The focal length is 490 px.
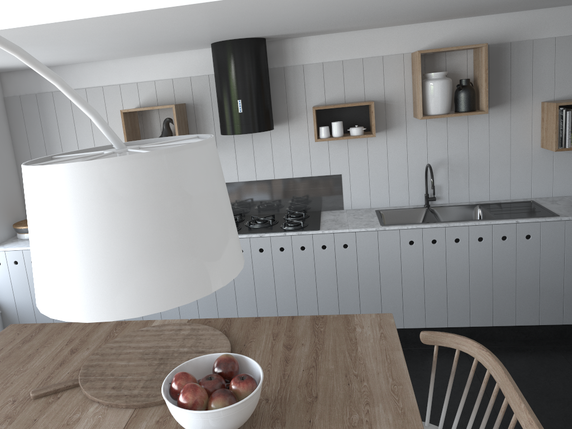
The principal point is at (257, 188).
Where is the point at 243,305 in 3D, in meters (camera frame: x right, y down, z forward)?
(-0.11, 0.89, 3.74)

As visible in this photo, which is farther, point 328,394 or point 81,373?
point 81,373

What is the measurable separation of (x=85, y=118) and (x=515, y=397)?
3744 mm

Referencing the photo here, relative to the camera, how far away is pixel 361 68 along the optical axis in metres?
3.81

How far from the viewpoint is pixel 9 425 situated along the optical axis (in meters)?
1.67

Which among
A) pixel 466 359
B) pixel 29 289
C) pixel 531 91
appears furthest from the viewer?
pixel 29 289

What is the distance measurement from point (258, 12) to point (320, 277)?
1.97 meters

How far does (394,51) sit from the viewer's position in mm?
3765

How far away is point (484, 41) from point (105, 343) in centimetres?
330

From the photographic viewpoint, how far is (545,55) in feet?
11.9

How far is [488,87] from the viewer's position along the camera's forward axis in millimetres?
3714

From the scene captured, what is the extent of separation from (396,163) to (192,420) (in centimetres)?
296

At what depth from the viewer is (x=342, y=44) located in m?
3.81

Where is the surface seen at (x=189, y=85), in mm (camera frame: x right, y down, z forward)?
(-557, -839, 4028)

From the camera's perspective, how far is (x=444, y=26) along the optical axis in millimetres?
3679

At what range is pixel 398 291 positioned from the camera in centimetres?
355

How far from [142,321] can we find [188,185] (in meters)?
1.63

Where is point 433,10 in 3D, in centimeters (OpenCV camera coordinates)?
(109, -110, 306)

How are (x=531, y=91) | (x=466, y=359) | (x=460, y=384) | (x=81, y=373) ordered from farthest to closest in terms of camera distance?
(x=531, y=91) → (x=466, y=359) → (x=460, y=384) → (x=81, y=373)

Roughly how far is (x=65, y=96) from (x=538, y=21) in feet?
12.3

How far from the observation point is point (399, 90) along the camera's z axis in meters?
3.81

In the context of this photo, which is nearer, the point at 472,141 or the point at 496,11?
the point at 496,11
